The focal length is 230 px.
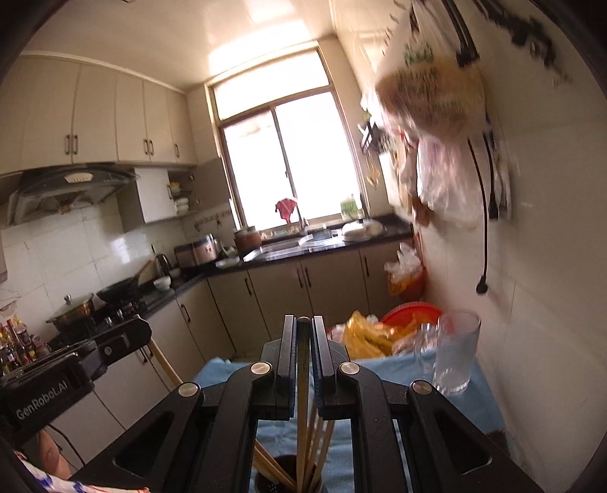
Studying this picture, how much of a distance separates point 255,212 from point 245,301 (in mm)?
902

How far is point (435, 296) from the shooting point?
3.212 feet

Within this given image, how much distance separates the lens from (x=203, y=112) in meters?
1.803

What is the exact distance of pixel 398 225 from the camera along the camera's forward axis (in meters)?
1.427

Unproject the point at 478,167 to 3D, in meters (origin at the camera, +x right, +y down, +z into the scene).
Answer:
(0.418, -0.221, 0.391)

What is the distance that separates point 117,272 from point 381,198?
2109 mm

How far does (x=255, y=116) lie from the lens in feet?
6.089

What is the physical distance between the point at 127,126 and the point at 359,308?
2086 millimetres

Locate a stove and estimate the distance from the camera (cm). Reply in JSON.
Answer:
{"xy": [119, 311], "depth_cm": 99.6}

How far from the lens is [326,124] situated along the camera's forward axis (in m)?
1.761

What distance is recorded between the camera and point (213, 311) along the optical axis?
1654 mm

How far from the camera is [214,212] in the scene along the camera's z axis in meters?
2.074

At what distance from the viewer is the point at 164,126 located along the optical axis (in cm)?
148.6

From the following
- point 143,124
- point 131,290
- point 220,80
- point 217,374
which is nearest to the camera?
point 217,374

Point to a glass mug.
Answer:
[453,353]

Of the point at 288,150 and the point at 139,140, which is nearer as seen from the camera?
the point at 139,140

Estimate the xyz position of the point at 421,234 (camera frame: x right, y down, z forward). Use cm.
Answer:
(62.8, -14.2, 107.8)

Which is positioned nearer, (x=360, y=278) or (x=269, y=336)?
(x=360, y=278)

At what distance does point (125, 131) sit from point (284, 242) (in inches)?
60.81
